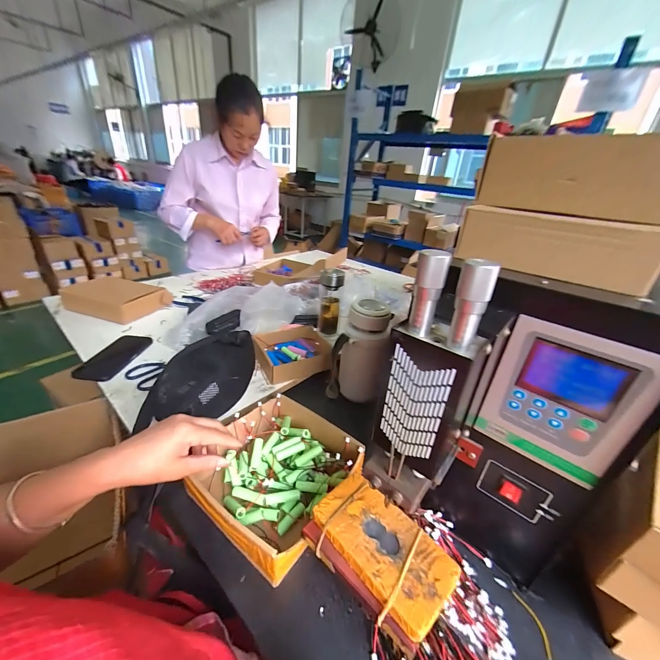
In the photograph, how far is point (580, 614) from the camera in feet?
1.170

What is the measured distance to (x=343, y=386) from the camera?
66.1 centimetres

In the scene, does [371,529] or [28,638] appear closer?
[28,638]

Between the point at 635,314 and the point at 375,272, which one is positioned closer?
the point at 635,314

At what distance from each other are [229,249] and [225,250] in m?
0.020

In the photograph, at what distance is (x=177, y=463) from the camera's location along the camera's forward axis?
1.070ft

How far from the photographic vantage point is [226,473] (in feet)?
1.506

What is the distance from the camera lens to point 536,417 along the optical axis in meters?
0.297

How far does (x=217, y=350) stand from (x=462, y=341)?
49.2 centimetres

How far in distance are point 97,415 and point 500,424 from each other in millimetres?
745

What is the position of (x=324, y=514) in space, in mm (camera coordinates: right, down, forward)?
(-6, 216, 343)

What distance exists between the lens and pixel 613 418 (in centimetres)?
25.8

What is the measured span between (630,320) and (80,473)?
50.8cm

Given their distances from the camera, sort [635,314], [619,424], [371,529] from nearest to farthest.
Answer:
1. [635,314]
2. [619,424]
3. [371,529]

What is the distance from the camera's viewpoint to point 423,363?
22.8 cm

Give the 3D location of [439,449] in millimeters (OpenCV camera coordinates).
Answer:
(92, 101, 247)

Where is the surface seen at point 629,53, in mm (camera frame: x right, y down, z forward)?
(1602, -1480, 1571)

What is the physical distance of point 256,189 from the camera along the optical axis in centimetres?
135.8

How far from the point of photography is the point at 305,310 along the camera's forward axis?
3.044ft

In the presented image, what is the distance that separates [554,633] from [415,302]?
1.434 ft

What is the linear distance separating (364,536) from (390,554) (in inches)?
1.22

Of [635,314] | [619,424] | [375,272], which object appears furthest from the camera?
[375,272]

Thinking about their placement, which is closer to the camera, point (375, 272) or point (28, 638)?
point (28, 638)
